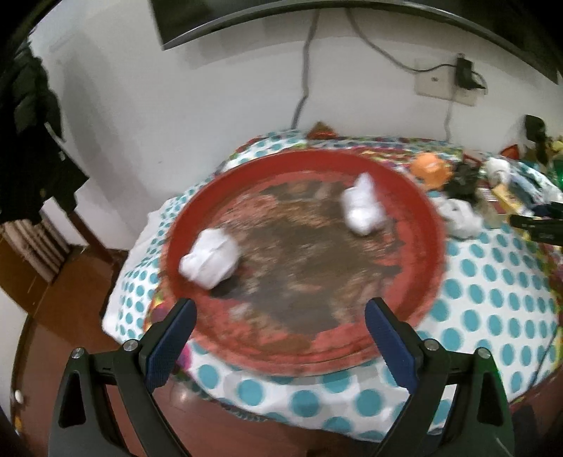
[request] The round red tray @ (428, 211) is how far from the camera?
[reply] 20.4 centimeters.
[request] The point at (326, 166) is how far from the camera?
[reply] 34.1 centimeters.
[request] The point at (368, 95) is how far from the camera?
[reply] 36.4 centimeters.
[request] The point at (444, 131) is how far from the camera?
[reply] 36.1 centimeters.
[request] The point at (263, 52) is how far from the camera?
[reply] 33.4 centimeters.
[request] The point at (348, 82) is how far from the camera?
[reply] 35.5 centimeters.
